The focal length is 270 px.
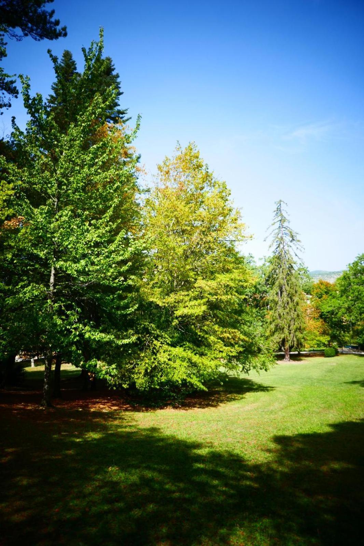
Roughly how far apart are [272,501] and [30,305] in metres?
8.80

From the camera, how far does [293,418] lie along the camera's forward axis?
1145 cm

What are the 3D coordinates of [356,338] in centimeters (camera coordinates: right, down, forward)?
(2598, 969, 4062)

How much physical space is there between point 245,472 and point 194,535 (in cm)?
265

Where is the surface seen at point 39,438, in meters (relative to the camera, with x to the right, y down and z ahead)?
(-3.96, 4.58, 7.55)

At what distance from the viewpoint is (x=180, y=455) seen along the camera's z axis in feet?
23.9

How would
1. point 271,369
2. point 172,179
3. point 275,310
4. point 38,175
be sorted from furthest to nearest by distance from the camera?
point 275,310 > point 271,369 > point 172,179 > point 38,175

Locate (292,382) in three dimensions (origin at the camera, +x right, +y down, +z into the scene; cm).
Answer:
(840, 833, 2067)

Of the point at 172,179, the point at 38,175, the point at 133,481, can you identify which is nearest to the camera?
the point at 133,481

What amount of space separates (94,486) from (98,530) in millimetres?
1279

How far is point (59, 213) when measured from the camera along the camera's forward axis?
987cm

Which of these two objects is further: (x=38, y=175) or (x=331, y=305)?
(x=331, y=305)

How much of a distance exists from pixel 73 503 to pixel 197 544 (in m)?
2.21

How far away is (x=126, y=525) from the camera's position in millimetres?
4312

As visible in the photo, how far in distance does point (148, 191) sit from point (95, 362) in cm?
1038

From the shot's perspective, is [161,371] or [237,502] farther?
[161,371]

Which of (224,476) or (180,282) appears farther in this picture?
(180,282)

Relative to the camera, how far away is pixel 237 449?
25.7ft

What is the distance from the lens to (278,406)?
1345cm

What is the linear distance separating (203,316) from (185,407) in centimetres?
456

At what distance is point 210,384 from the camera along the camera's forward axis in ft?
67.9

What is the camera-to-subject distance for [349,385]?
740 inches

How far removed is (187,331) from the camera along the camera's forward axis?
13711 millimetres
